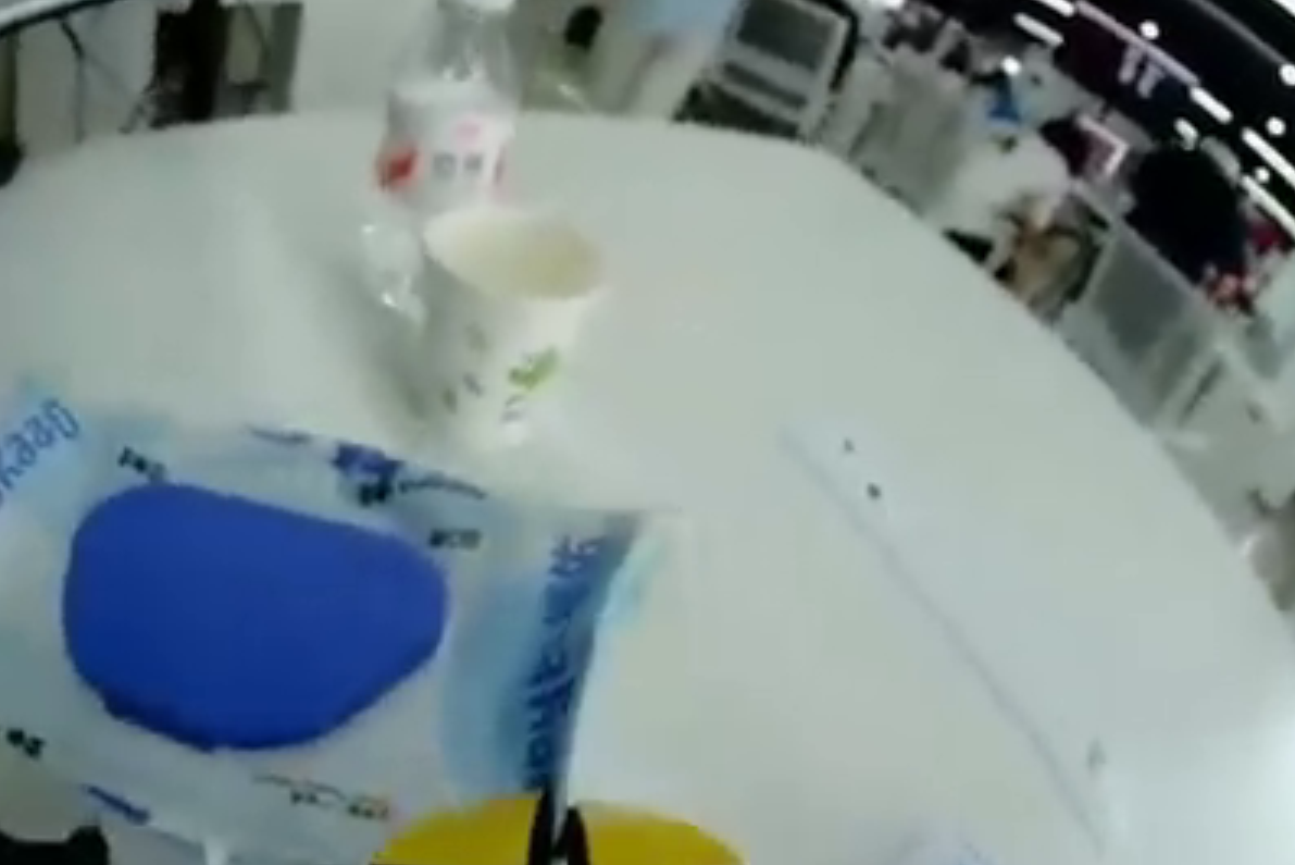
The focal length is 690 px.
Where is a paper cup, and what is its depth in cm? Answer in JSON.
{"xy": [523, 318], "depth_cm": 24.1}
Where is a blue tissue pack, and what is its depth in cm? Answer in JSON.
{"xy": [233, 625], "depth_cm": 15.7}
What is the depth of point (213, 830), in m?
0.138
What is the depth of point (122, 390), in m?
0.259
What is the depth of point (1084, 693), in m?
0.287
